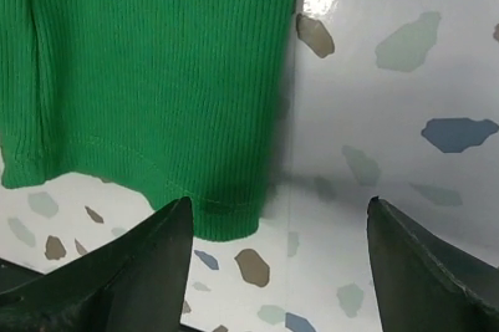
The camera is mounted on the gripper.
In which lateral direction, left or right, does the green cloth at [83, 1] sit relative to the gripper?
left
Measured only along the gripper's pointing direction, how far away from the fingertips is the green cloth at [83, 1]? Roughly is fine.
5 centimeters
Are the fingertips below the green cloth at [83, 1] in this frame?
yes
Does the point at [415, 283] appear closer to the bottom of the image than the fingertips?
yes
